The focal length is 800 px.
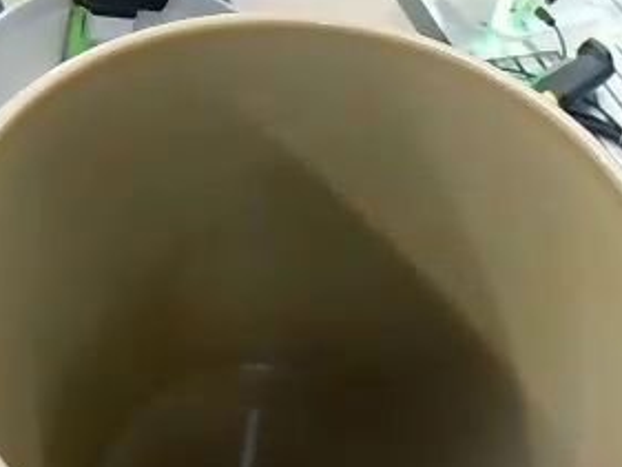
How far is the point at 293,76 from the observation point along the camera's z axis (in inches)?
4.67

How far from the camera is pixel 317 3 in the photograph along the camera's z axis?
0.768 meters

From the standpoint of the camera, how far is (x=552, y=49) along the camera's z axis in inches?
37.25

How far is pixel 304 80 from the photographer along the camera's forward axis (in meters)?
0.119

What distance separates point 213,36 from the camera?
0.111 m

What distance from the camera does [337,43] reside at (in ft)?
0.378

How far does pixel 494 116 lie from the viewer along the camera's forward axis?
0.371 ft

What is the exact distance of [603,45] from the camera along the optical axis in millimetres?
892
